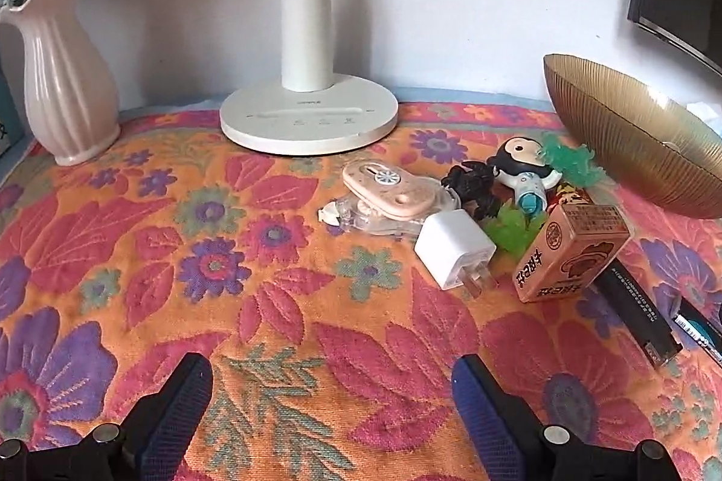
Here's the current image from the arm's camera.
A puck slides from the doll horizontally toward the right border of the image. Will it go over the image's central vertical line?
No.
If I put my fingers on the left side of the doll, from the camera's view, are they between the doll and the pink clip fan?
Yes.
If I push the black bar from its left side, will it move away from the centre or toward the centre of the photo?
Away from the centre.
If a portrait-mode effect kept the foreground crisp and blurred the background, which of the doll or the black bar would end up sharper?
The black bar.
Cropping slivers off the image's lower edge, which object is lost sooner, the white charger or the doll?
The white charger.
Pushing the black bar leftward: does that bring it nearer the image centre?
Yes.
